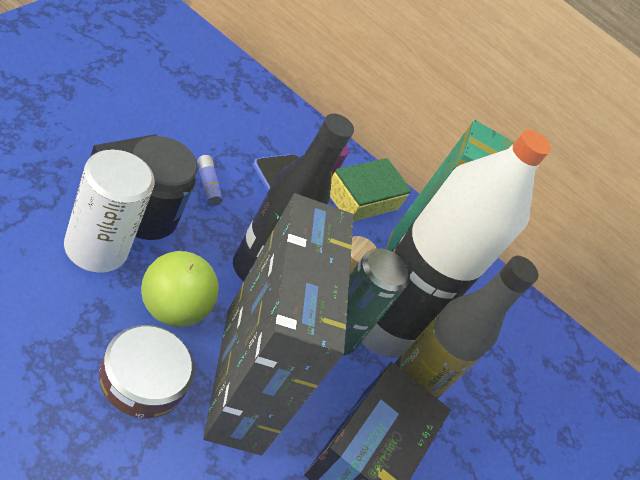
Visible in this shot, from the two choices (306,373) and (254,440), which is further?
(254,440)

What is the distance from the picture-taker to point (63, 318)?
0.800m

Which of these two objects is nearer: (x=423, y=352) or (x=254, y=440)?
(x=254, y=440)

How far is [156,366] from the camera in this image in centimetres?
76.7

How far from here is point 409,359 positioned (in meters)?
0.860

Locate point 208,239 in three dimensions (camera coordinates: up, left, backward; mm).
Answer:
(1, 126, -933)

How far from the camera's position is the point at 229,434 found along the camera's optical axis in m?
0.767

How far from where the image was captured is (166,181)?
83.1cm

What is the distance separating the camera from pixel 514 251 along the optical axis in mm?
1345

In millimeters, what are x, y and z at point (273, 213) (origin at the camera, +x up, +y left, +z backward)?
(27, 47, -838)

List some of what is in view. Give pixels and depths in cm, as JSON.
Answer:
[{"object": "can", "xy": [146, 371], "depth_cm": 76.0}, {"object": "bottle", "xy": [459, 238], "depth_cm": 78.4}]

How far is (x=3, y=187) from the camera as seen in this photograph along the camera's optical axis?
2.843 feet

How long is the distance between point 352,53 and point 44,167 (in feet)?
1.942

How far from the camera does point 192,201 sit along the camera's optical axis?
95.9 centimetres

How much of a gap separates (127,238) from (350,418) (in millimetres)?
280

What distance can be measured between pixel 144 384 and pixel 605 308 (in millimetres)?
826

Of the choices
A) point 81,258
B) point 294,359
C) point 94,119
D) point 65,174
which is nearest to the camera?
point 294,359

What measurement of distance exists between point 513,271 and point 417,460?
20.2 centimetres
